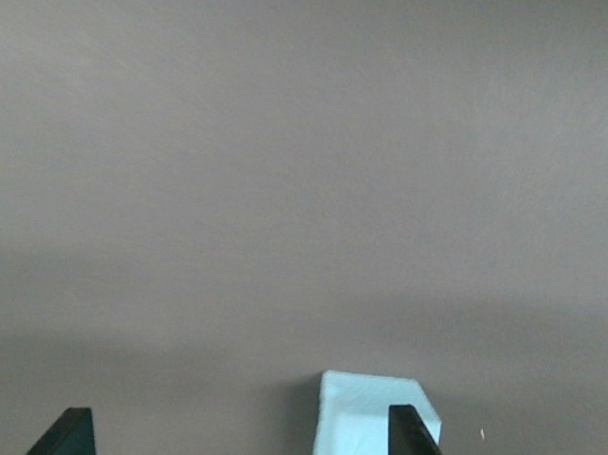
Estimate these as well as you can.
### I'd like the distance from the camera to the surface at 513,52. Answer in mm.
305 millimeters.

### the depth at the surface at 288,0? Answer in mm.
298 millimeters.

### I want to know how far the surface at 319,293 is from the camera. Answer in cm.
31.6 centimeters.

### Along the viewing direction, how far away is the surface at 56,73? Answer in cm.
29.8 centimeters.

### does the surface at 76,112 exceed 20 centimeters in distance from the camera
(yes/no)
Yes.

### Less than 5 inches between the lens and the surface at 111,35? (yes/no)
No.

